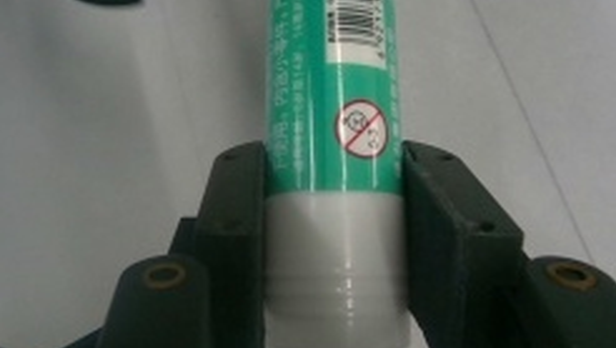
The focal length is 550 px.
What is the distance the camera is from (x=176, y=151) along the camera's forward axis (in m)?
0.155

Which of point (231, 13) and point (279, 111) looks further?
point (231, 13)

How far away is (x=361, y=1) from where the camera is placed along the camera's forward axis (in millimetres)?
82

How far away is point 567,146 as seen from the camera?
5.98 inches

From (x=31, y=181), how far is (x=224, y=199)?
0.338 ft

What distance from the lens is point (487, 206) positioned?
7.5 cm

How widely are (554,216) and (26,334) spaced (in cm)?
14.4

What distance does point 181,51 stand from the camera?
0.164 m

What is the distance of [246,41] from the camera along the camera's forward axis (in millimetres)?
165

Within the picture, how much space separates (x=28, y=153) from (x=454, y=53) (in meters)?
0.129

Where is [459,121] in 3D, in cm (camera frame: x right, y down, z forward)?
(4.3, -1.5, 15.5)

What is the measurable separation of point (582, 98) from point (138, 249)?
0.131m

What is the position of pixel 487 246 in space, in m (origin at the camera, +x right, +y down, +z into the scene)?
(0.022, 0.009, 0.069)

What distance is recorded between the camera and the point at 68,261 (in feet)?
0.483

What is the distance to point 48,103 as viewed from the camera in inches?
6.30

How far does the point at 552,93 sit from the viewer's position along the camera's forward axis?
156mm

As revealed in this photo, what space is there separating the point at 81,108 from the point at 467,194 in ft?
0.406

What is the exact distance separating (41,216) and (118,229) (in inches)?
0.91

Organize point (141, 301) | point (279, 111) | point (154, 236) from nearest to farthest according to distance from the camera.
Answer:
point (141, 301), point (279, 111), point (154, 236)

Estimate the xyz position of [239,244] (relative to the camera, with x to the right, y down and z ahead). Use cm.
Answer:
(-0.9, 0.9, 6.8)

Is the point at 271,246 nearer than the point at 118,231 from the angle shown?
Yes

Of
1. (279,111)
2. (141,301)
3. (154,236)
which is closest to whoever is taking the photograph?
(141,301)

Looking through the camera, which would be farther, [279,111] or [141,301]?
[279,111]
